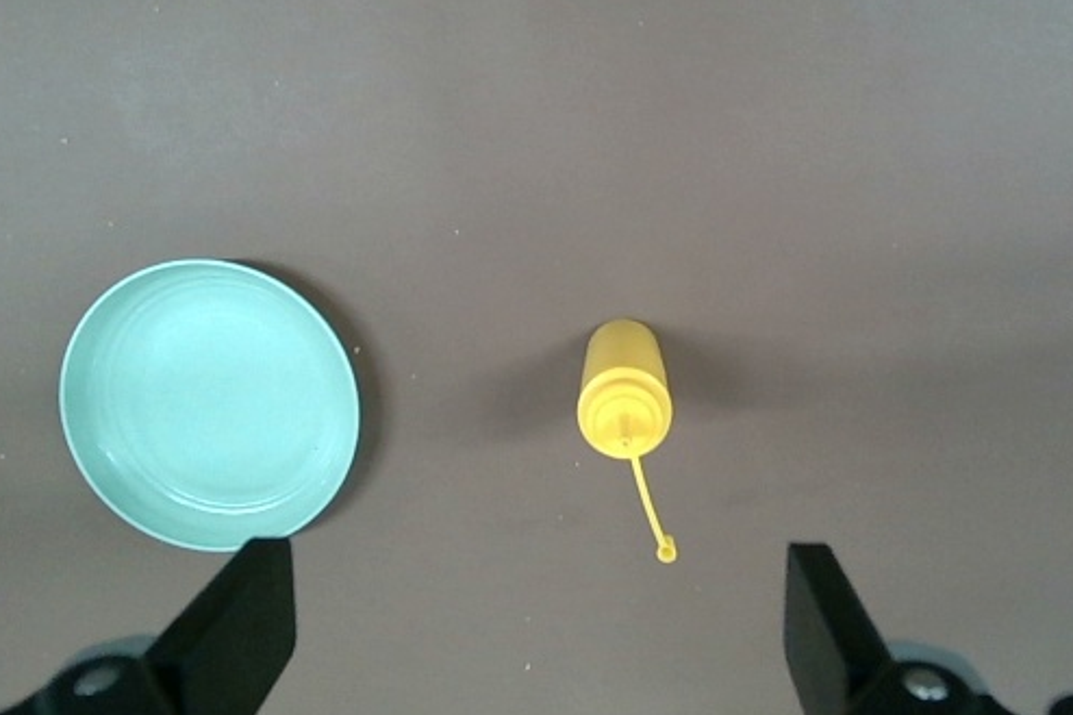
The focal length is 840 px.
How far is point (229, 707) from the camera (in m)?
0.124
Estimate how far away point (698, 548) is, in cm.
58.0
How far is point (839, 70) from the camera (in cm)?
53.4
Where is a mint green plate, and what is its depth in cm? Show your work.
Location: (209, 383)
Edge pixels: (61, 406), (357, 406)
Apparent size = 357 − 61 = 296 px
Physical size ≈ 19.6 cm
Distance from the camera = focal length × physical size / apparent size = 840 × 19.6 / 296 = 55.6 cm
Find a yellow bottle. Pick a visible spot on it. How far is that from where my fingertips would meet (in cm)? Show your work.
Where the fingertips would meet: at (547, 562), depth ≈ 16.4 cm
Yellow bottle: at (624, 403), depth ≈ 41.2 cm
Ahead = object depth − fingertip depth = 41.2 − 16.4 = 24.8 cm
Right of the fingertips ≈ 2.1 cm
Down from the fingertips ≈ 1.2 cm
Total distance = √(ahead² + right² + down²) = √(24.8² + 2.1² + 1.2²) = 24.9 cm
